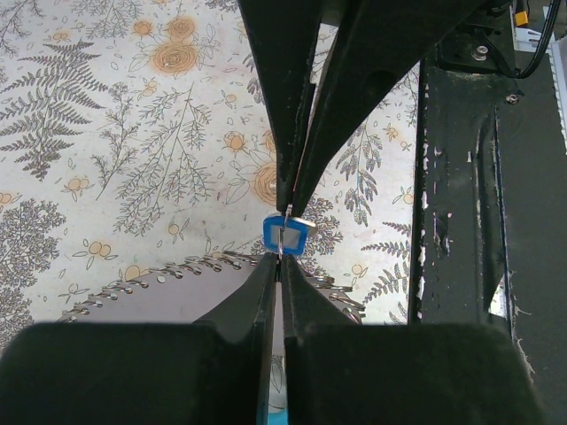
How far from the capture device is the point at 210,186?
0.273 metres

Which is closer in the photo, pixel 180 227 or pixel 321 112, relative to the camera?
pixel 321 112

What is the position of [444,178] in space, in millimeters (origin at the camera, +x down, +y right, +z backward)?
(-31, 128, -277)

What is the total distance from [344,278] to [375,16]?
19.4cm

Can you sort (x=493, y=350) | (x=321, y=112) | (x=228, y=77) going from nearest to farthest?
1. (x=493, y=350)
2. (x=321, y=112)
3. (x=228, y=77)

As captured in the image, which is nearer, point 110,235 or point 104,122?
point 110,235

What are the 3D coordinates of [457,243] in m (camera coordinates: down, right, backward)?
(0.019, 0.128, -0.255)

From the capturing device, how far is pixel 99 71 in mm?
321

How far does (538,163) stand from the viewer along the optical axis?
0.280 m

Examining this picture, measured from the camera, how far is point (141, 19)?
35.0 centimetres

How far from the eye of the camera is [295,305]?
3.56 inches

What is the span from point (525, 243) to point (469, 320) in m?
0.074

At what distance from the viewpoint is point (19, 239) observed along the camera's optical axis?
254 mm

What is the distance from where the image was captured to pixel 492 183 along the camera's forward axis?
274mm

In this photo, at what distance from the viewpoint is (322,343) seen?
0.034 m

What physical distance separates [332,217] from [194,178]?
0.374ft

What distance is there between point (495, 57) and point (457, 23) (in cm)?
32.0

